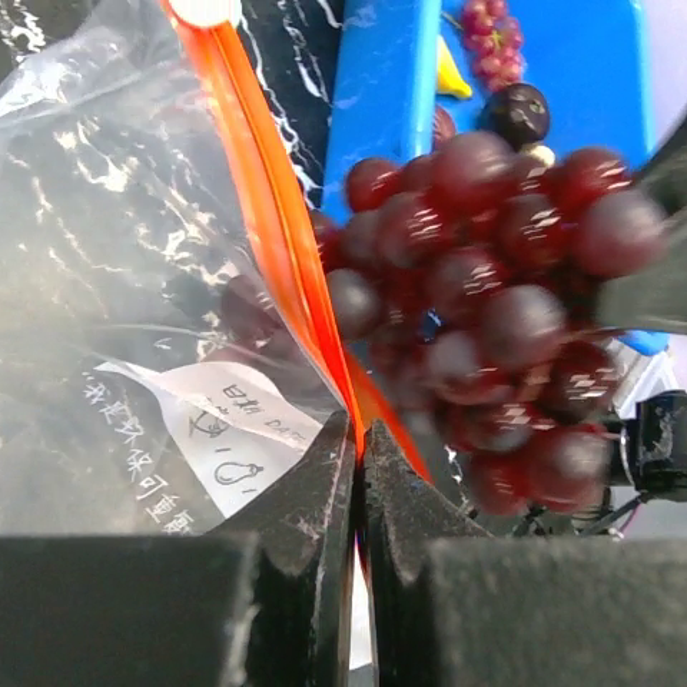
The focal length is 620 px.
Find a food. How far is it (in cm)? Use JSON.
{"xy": [514, 118], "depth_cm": 54.8}
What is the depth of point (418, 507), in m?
0.089
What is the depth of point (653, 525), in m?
0.702
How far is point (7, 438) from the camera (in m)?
0.281
